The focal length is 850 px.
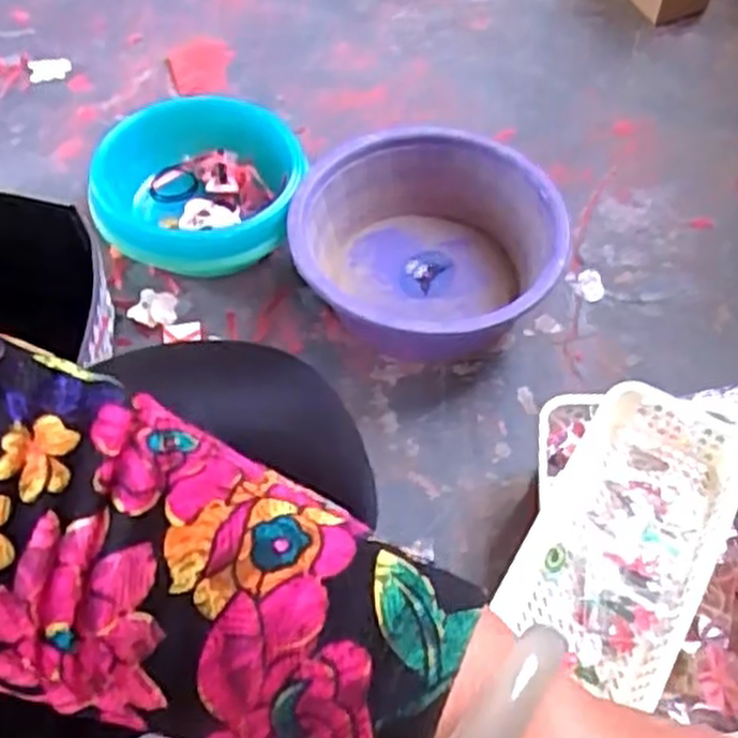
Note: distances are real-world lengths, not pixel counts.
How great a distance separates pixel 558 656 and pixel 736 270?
0.89m

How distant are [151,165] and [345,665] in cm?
89.6

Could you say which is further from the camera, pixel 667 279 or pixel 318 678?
pixel 667 279

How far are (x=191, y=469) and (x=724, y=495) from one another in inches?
22.35

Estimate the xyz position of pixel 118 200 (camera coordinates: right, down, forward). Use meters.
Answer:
(-0.284, -0.192, 0.981)

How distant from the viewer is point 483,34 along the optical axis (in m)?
1.27

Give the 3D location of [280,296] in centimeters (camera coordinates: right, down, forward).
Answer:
(-10.3, -8.5, 99.6)

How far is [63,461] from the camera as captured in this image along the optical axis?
0.827 feet

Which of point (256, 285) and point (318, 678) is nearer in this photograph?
point (318, 678)

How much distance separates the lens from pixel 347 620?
0.22 metres

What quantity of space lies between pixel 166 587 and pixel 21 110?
120.6cm

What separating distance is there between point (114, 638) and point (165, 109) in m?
0.90

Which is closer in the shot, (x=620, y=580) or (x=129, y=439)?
(x=129, y=439)

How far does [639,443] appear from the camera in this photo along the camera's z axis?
0.74 meters

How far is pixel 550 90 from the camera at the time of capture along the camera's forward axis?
3.914 ft

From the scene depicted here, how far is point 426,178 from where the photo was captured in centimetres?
98.5

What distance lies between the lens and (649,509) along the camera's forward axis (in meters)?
0.69

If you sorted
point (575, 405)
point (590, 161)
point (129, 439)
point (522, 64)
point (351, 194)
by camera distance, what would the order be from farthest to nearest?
point (522, 64) → point (590, 161) → point (351, 194) → point (575, 405) → point (129, 439)

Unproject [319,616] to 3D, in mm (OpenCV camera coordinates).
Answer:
(-12, 63, 220)

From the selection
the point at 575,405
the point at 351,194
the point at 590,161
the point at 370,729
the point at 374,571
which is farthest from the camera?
the point at 590,161

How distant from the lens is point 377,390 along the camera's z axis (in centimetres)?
91.6

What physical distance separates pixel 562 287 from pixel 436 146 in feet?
0.73

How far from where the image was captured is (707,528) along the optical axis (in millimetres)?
683
